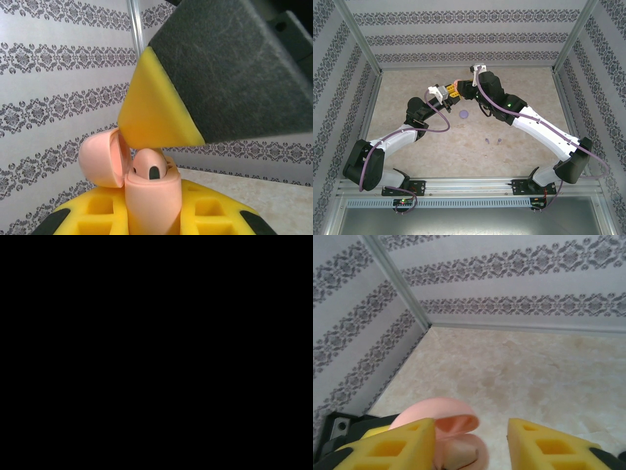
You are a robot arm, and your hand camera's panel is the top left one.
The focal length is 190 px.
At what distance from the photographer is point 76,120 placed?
1.912 feet

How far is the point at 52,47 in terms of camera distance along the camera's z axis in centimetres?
52.1

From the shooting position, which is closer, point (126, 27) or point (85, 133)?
point (85, 133)

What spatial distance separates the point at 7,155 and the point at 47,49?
284mm

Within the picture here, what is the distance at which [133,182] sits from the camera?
64mm

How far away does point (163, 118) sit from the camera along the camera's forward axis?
65 mm

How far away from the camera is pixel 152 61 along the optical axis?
6.1cm

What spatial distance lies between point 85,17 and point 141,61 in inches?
26.01

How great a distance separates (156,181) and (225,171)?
0.77 m

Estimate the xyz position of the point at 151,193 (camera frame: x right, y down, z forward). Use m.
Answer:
(-0.001, 0.023, 0.061)

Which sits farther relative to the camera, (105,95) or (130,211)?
(105,95)

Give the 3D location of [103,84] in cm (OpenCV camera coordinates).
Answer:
(-17.3, -12.2, 66.9)

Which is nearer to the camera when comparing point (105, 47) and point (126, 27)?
point (105, 47)

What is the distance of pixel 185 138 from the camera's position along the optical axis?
0.06 m

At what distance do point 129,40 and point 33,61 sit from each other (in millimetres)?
405

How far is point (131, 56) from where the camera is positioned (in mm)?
788

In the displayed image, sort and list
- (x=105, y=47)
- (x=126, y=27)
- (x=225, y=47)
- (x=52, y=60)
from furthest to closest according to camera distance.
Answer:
(x=126, y=27)
(x=105, y=47)
(x=52, y=60)
(x=225, y=47)

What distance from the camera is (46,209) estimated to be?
0.50 m

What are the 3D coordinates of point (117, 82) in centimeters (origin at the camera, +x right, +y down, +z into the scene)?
(-13.4, -13.6, 72.6)

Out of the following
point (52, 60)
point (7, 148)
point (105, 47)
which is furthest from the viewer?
point (105, 47)

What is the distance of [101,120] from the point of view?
0.66m

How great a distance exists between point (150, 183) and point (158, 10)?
80.1cm

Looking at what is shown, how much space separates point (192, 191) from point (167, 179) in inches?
0.70
